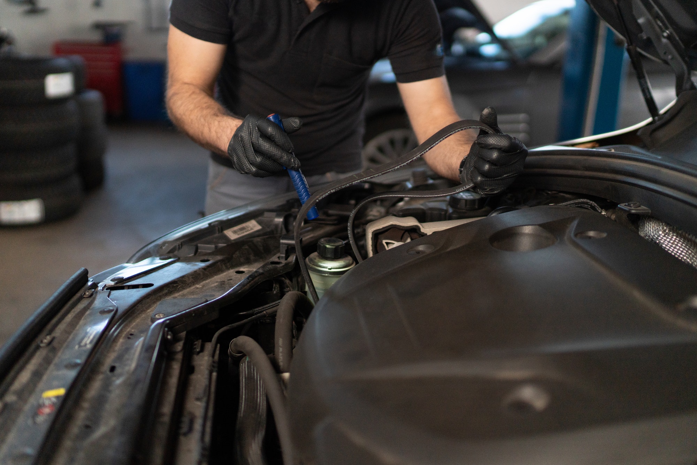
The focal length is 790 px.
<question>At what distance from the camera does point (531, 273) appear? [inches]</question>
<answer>40 inches</answer>
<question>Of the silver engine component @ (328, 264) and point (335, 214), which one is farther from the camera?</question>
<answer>Point (335, 214)</answer>
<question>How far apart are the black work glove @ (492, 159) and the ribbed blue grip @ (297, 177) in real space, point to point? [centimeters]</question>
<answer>35 centimeters</answer>
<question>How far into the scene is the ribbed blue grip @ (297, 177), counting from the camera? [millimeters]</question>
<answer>1399 millimeters</answer>
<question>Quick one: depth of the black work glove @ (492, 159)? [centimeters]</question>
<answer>127 centimeters</answer>
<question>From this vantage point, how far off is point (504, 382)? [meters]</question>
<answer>0.88 meters</answer>
